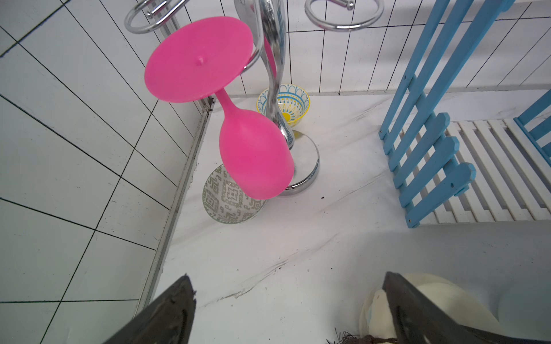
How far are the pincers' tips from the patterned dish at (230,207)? 0.279 m
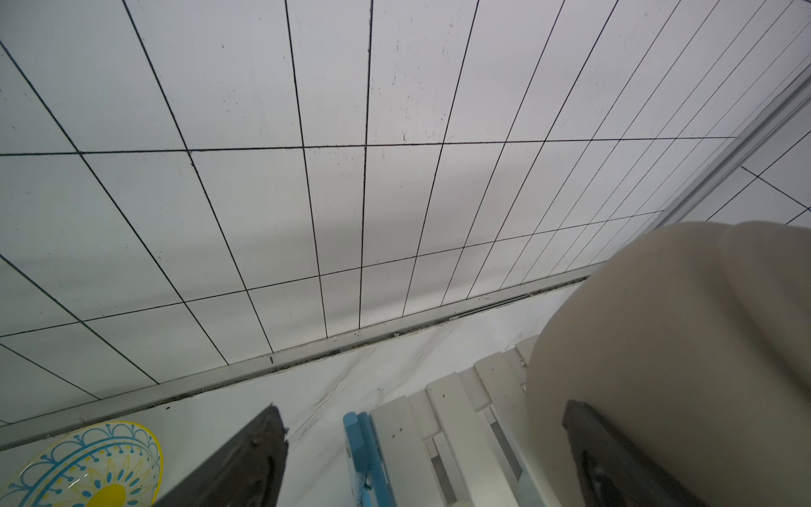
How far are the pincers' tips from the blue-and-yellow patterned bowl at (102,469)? 0.409 m
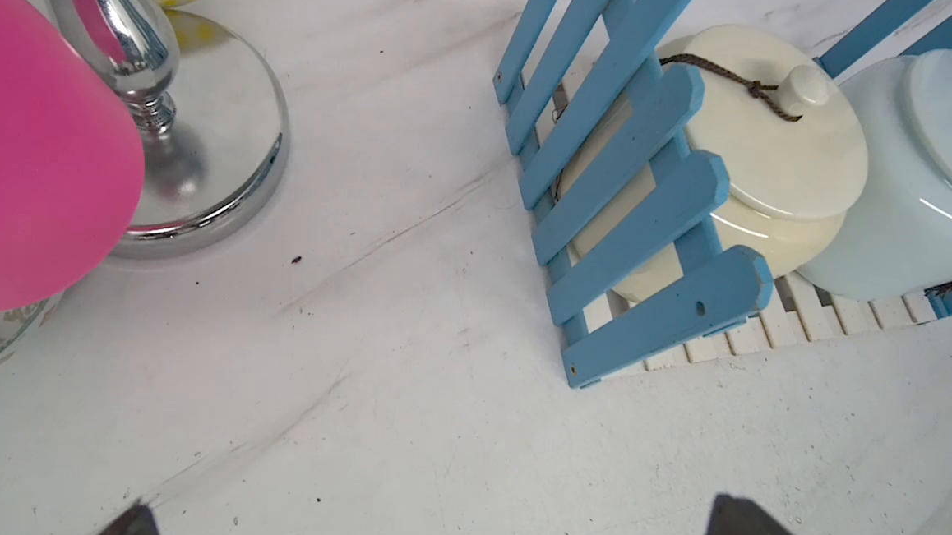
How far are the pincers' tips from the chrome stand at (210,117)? 0.269 m
